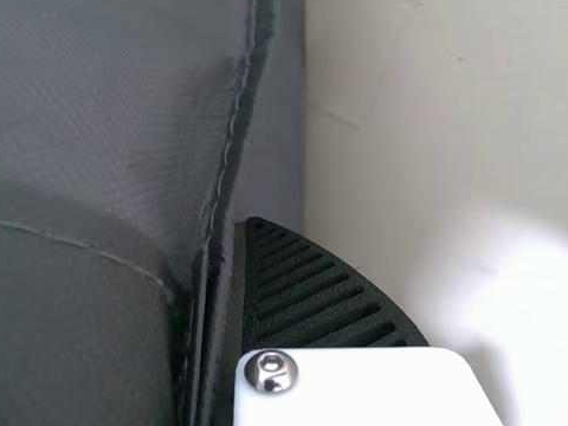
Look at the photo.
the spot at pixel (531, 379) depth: 13 cm
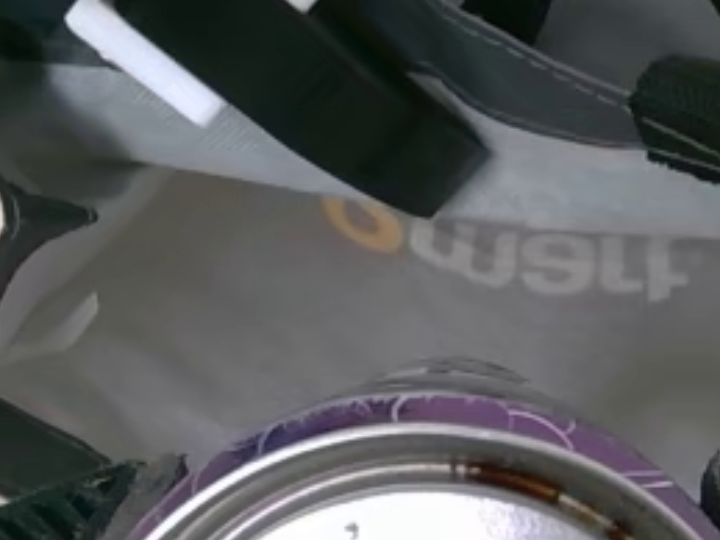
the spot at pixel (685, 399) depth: 41 cm
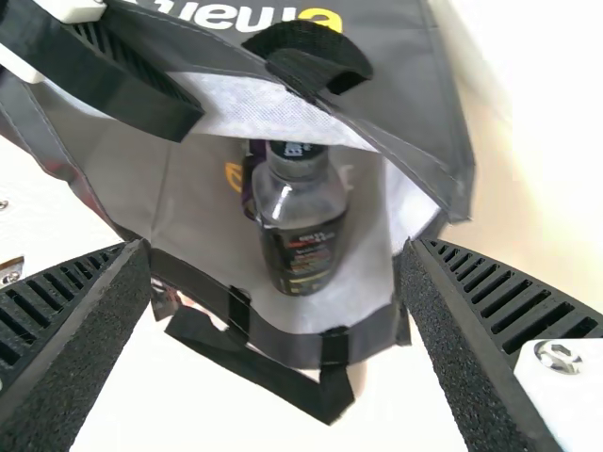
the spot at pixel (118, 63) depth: 15 cm
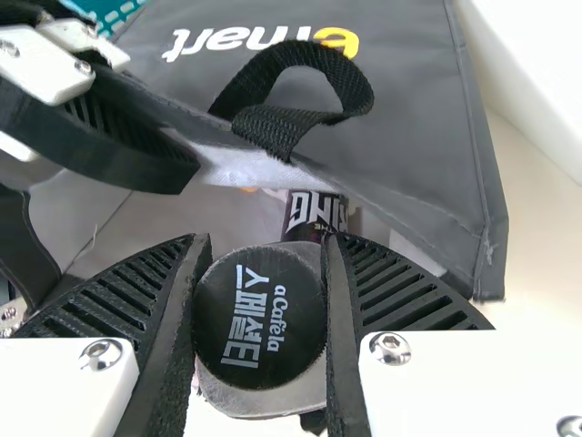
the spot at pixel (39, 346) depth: 6 cm
